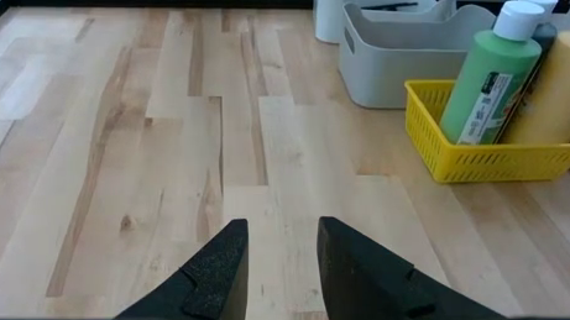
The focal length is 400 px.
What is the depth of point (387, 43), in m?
0.558
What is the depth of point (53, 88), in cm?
50.3
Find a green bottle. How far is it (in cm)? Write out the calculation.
Location: (503, 56)
Edge pixels: (458, 142), (529, 2)
Size in the image = √((529 − 458)² + (142 − 2)²) = 157 px
True size ≈ 12.2 cm
Depth = focal length × true size ÷ size in the image = 400 × 12.2 ÷ 157 = 31.1 cm
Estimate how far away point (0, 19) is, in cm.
65.1
